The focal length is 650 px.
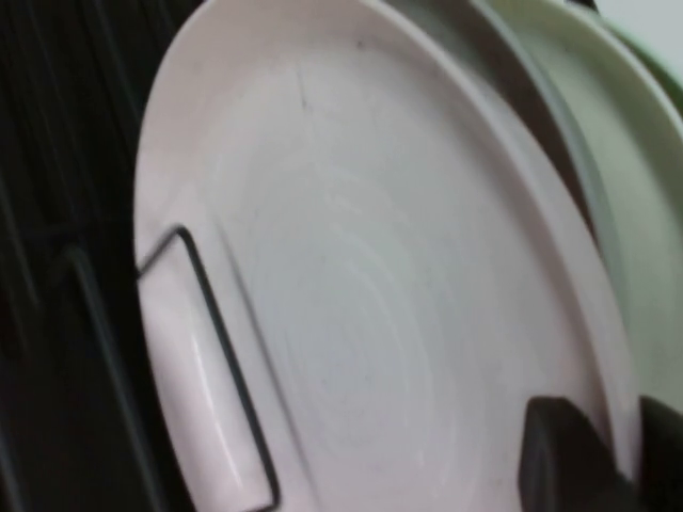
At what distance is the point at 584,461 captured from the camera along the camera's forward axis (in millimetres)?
91

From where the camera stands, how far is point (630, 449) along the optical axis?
0.108m

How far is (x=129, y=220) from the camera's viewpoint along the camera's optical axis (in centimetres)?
27.7

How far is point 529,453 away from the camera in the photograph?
0.111m

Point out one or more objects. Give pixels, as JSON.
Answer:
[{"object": "plate", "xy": [352, 300]}]

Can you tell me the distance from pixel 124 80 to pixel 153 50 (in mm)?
22

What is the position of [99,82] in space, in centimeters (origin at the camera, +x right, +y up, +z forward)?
(-10.6, 8.3, 29.0)

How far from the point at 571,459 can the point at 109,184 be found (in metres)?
0.236

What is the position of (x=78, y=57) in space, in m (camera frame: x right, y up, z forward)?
(-0.115, 0.094, 0.289)

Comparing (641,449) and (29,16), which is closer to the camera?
(641,449)

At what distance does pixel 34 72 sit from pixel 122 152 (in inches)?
1.91

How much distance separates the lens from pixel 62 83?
0.926ft

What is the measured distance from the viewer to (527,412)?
113 mm

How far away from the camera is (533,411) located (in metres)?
0.111

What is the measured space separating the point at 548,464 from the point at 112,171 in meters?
0.236

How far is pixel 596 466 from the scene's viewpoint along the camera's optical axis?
0.090m

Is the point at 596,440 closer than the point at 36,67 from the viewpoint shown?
Yes
